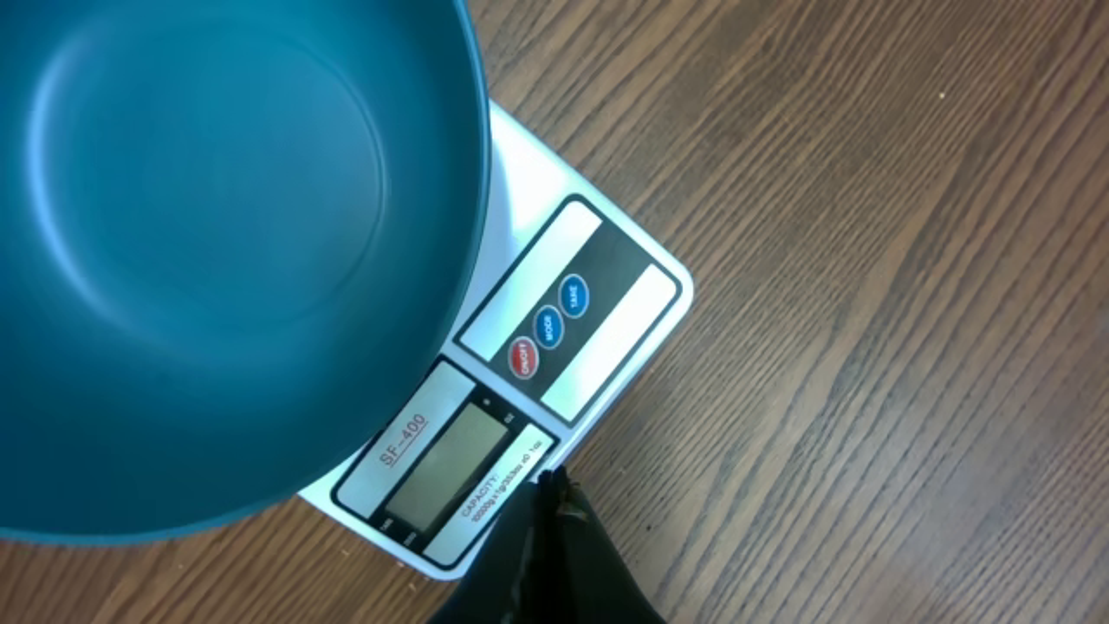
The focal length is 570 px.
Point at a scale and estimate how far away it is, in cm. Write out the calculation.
Location: (579, 295)
Endpoints: (381, 546), (599, 191)
Span in pixels = √((599 − 381)² + (546 − 191)²) = 417 px
Real span ≈ 15.4 cm
Distance = focal length × real span ÷ span in pixels = 570 × 15.4 ÷ 417 = 21.1 cm
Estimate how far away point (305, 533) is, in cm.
22.5
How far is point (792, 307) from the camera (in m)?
0.227
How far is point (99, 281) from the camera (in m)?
0.171
